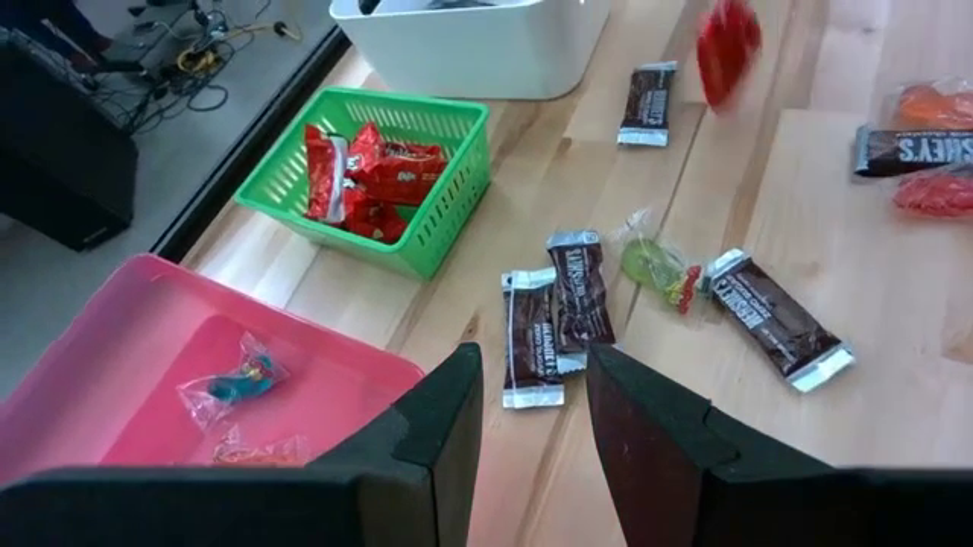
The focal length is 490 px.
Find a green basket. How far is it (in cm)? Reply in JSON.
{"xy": [420, 120], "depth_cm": 33.7}
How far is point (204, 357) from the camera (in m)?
0.34
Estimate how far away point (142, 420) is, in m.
0.33
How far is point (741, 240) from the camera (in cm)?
26.6
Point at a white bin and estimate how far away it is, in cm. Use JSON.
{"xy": [502, 52], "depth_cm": 34.1}
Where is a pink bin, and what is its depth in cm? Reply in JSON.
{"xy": [93, 412], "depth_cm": 31.9}
